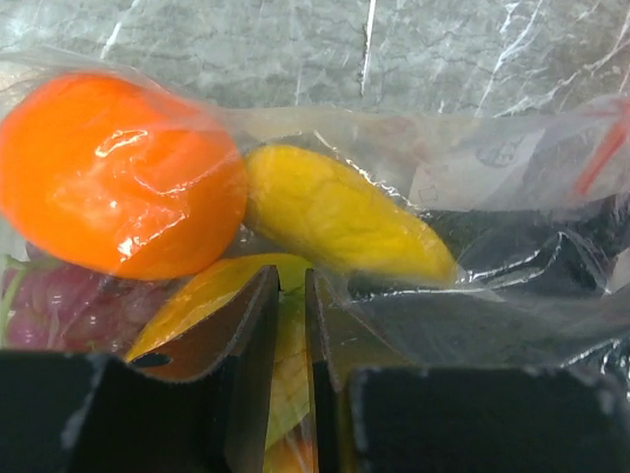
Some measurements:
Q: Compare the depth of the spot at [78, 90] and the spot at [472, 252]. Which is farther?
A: the spot at [472, 252]
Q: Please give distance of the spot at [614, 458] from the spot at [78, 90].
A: roughly 158 mm
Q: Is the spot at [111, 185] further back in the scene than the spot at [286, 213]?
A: no
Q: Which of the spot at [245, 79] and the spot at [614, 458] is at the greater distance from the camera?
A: the spot at [245, 79]
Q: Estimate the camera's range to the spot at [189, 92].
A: roughly 207 mm
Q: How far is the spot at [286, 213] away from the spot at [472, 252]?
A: roughly 106 mm
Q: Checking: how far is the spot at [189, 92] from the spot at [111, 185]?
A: roughly 83 mm
